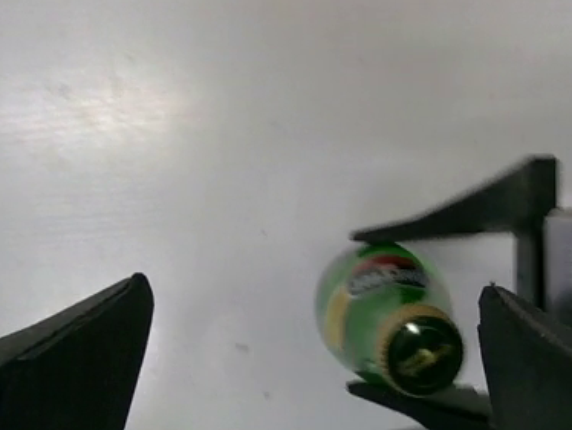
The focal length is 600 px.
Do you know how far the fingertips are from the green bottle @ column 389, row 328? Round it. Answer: 5 cm
